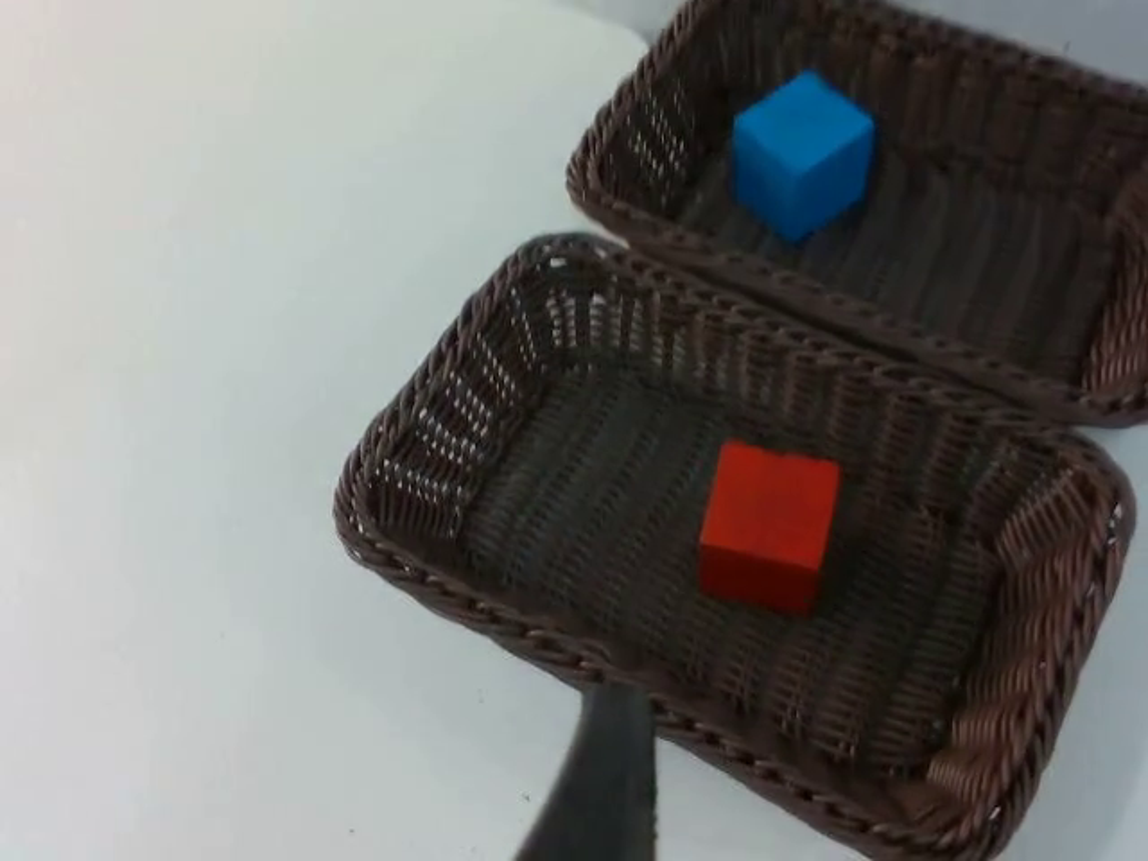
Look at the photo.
**the depth at the blue cube seen at column 802, row 142? Roughly is fine.**
about 53 centimetres

**Please work out how wide the red cube seen at column 772, row 501 is. Roughly is fine.**
about 5 centimetres

**Can I get the width of the blue cube seen at column 802, row 142? Roughly is fine.**
about 7 centimetres

